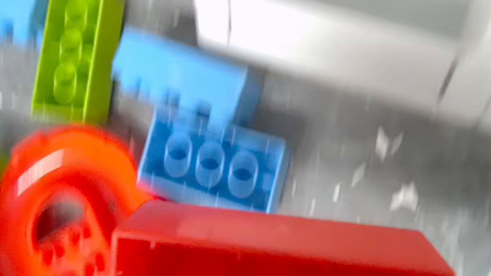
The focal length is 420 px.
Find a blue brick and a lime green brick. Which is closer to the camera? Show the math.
Blue brick: pixel (180, 77), depth ≈ 18.8 cm
Lime green brick: pixel (84, 22), depth ≈ 21.4 cm
Depths: 18.8 < 21.4
Closer: blue brick
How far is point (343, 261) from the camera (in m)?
0.074
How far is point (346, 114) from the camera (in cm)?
20.0
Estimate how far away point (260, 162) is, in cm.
18.5
